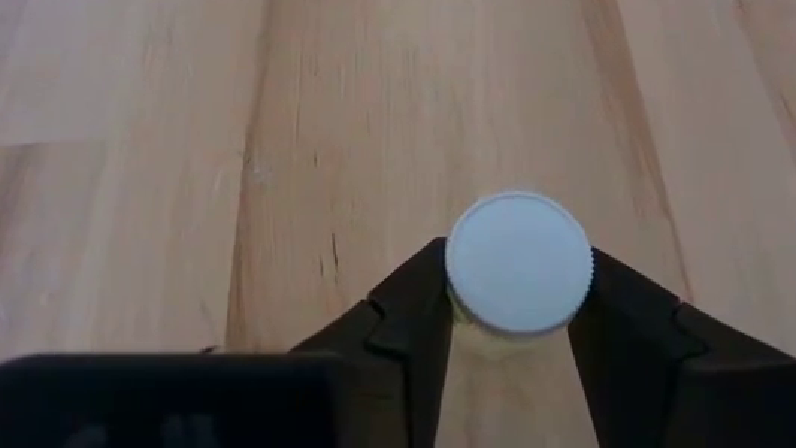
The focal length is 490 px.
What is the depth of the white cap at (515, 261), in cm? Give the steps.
Real span ≈ 2.6 cm
Opposite edges: (452, 230), (585, 296)
Span in the image = √((585 - 452)² + (296 - 230)²) = 148 px
Distance from the camera = focal length × real span / span in the image = 490 × 2.6 / 148 = 8.6 cm
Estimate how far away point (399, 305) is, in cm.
7.3
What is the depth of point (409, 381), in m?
0.064
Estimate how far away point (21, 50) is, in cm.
17.5
